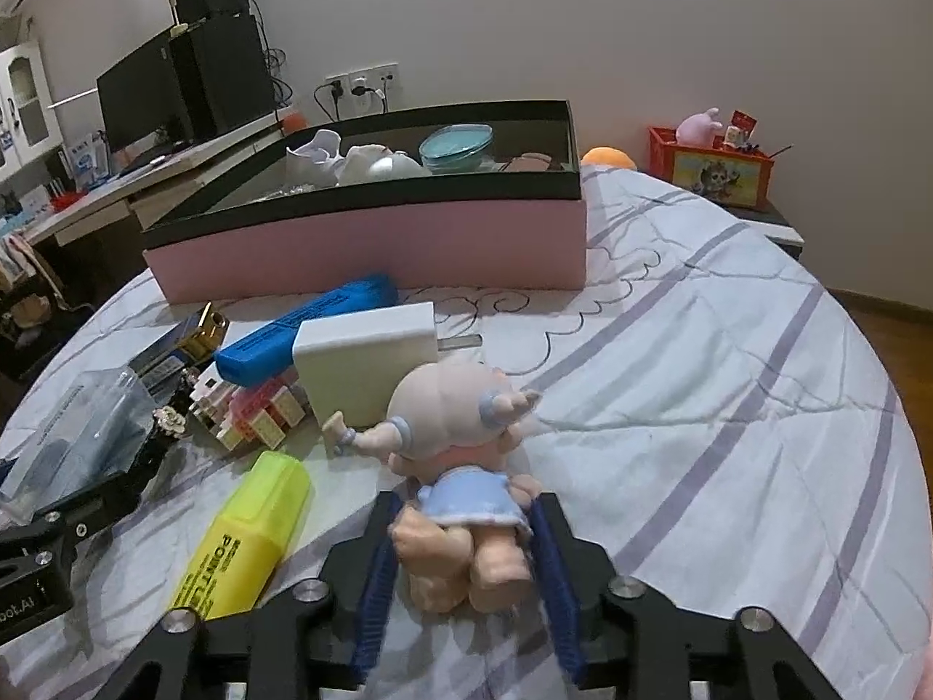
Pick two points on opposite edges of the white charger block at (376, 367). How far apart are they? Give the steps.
Physical size ≈ 4.7 cm
Edge pixels: (299, 380), (439, 357)
Size in pixels = √((439 - 299)² + (380 - 357)²) = 142 px
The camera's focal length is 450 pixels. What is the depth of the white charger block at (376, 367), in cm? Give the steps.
Depth = focal length · physical size / size in pixels = 450 · 4.7 / 142 = 14.9 cm
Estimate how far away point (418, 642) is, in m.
0.101
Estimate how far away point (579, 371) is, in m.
0.162
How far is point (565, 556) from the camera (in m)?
0.085
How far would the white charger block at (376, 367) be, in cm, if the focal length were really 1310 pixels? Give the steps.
Depth = focal length · physical size / size in pixels = 1310 · 4.7 / 142 = 43.4 cm
